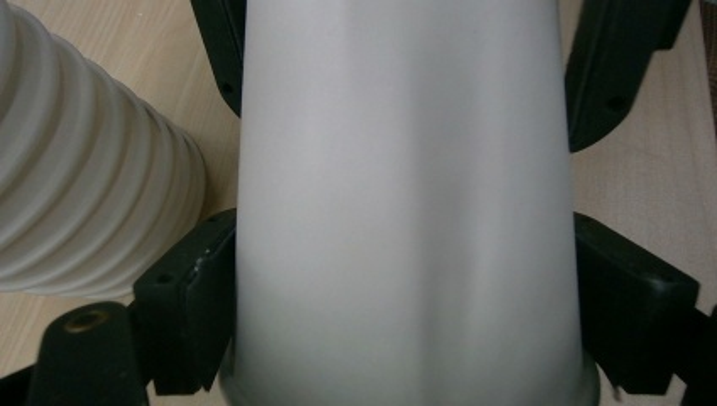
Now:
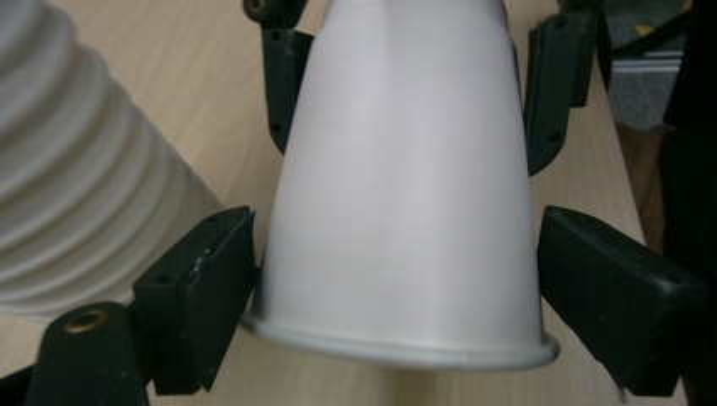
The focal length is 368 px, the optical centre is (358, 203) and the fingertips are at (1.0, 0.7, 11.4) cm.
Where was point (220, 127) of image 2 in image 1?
[169, 22]
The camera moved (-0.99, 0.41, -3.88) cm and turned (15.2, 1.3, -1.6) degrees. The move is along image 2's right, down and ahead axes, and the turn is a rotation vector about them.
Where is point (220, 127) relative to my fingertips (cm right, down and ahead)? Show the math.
Same point in image 1: (169, 22)
Lens distortion: small
With the camera's turn undone = (169, 22) rotated by (-15.2, -1.3, 1.6) degrees = (179, 125)
Disparity in x = 179 - 220 = -41 px
Pixels from centre = 179 - 358 = -179 px
Depth = (focal length × move right - pixels from centre × move ahead) / disparity = (368 × (-0.99) - (-179) × (-3.88)) / (-41) = (-364.32 - 694.52) / (-41) = -1058.84 / (-41) = 25.8 cm
Right of the camera = (x - centre x) × depth / focal length = (220 - 358) × 25.8 / 368 = -9.7 cm
Down from the camera = (y - centre y) × depth / focal length = (127 - 203) × 25.8 / 368 = -5.3 cm
From the fingertips = (right, down, depth) - fingertips = (-9.7, -5.3, 25.8) - (1.0, 0.7, 11.4) = (-10.7, -6.0, 14.4) cm
Between the fingers? no
